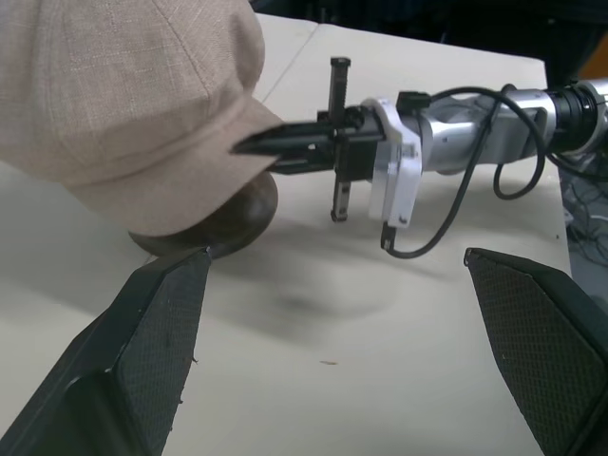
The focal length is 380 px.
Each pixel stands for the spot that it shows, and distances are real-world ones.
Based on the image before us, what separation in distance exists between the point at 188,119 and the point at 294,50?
0.43 m

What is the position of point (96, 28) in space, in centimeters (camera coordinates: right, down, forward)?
(-11.2, -10.9, 19.9)

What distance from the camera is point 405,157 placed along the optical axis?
0.23 metres

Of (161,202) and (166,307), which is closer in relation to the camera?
(166,307)

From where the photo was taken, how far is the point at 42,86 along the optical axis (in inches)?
7.80

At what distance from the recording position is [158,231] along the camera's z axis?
0.27 meters

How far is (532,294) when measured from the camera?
0.245ft

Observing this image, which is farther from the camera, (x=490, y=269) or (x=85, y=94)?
(x=85, y=94)

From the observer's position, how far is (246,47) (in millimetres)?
253

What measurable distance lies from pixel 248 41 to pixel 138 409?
0.25 meters

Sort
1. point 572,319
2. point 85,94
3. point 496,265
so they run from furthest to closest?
point 85,94 > point 496,265 > point 572,319

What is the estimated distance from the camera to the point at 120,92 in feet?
0.68

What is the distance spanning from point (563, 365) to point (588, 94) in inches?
12.71

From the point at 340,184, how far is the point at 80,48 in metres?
0.18

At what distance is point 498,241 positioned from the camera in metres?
0.35

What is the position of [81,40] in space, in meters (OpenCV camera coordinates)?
(-0.120, -0.102, 0.198)

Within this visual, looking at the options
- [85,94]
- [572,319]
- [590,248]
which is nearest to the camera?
[572,319]

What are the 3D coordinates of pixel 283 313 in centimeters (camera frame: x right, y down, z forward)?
(-1.7, 6.9, 30.4)

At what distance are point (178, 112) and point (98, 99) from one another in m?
0.04

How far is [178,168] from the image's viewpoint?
251 millimetres

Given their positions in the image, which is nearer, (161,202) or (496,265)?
(496,265)

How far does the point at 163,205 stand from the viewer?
259mm
